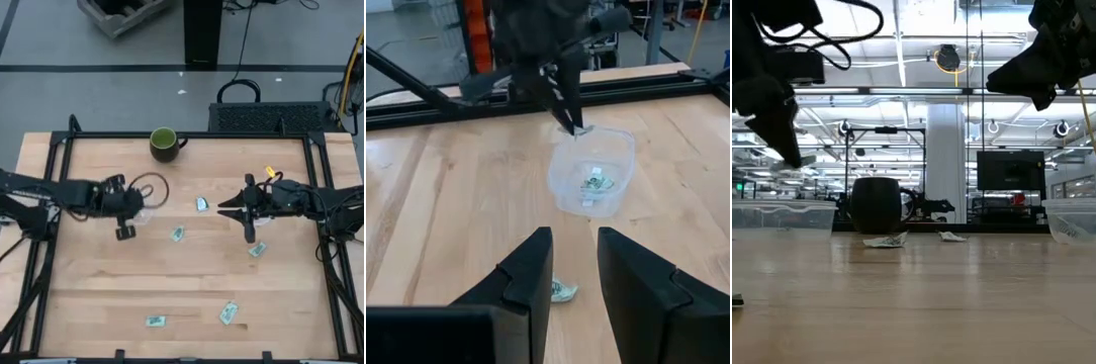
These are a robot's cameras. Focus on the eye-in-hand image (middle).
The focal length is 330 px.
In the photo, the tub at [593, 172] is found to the right of the gripper.
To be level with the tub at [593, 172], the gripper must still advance 331 millimetres.
